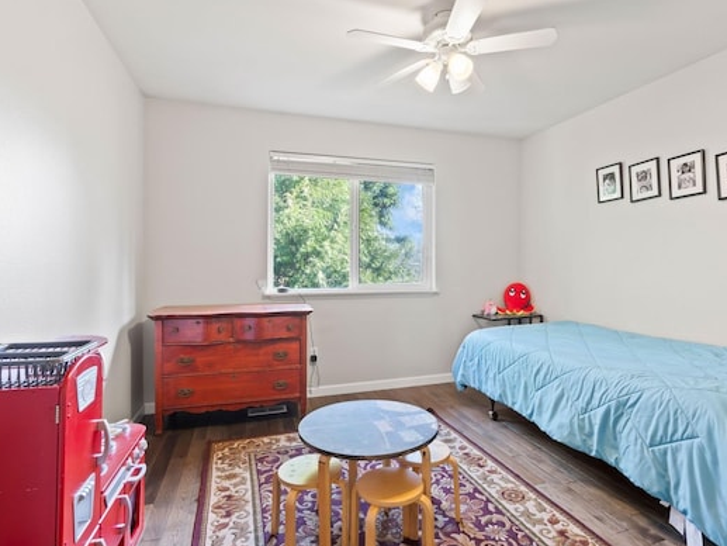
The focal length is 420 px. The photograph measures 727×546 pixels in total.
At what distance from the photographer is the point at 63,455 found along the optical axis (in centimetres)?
106

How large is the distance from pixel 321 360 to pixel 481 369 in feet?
4.52

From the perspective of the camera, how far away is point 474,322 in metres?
3.99

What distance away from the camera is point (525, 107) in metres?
3.28

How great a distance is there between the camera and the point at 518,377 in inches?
98.0

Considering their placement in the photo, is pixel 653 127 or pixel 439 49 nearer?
pixel 439 49

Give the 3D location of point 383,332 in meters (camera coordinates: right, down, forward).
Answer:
(0.18, 0.54, 3.72)

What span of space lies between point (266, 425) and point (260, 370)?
1.31 ft

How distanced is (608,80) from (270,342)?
9.65 ft

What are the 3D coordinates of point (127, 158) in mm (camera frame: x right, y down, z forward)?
(-1525, -741, 2849)

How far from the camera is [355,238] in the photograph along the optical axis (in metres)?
3.72

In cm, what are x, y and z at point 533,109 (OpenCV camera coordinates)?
(138, -132, 331)

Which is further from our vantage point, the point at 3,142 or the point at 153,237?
the point at 153,237

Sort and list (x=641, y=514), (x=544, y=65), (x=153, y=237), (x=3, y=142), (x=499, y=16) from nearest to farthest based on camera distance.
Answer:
(x=3, y=142) → (x=641, y=514) → (x=499, y=16) → (x=544, y=65) → (x=153, y=237)

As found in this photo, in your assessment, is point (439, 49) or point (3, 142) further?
point (439, 49)

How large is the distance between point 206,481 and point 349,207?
2.36m

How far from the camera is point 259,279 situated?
346 centimetres

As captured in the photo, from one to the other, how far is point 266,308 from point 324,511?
1.72 metres

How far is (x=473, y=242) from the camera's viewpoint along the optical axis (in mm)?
3994

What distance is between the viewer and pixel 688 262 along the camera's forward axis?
2570mm

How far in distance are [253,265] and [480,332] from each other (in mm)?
1874

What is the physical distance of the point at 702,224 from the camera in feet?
8.18

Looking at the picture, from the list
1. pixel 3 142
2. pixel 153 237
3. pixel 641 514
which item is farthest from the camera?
pixel 153 237
